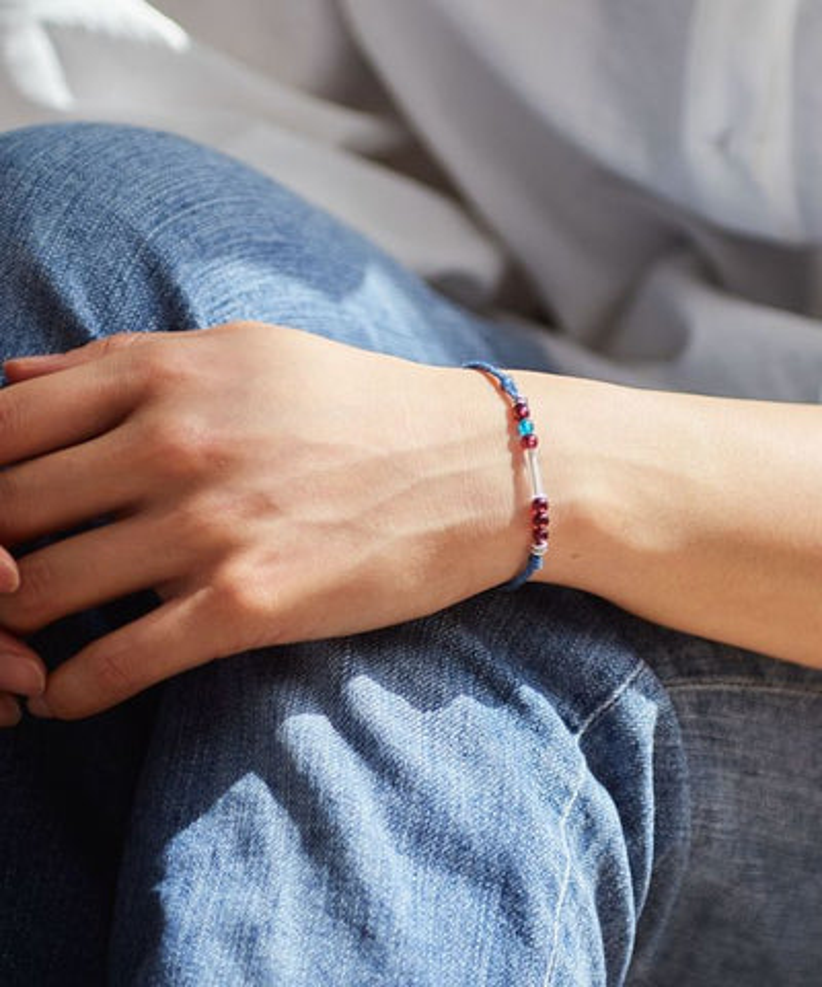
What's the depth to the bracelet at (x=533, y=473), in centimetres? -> 46.7
